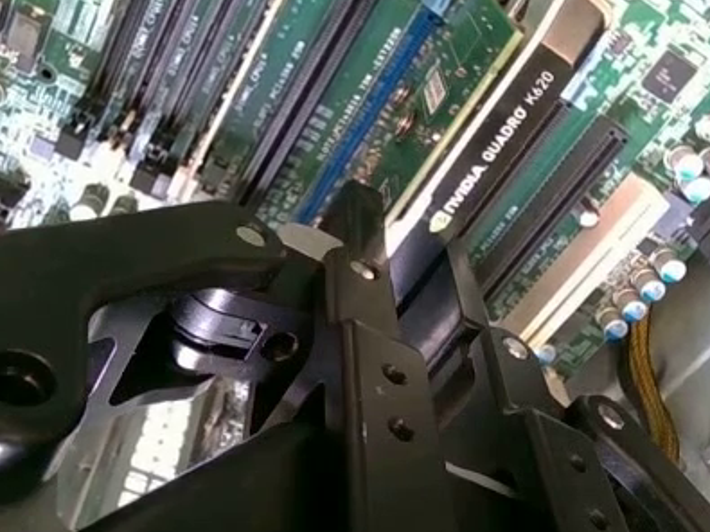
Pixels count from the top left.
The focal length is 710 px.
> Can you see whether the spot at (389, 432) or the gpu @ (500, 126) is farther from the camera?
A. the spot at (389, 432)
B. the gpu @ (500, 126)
B
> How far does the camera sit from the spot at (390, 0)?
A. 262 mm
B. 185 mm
B
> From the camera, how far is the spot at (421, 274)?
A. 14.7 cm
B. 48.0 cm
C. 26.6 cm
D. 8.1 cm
A
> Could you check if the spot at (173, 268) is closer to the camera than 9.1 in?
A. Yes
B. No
A
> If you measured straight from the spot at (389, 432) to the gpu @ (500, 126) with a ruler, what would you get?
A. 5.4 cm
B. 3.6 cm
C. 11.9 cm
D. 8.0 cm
D
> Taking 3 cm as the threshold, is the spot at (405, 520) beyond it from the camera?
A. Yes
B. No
A
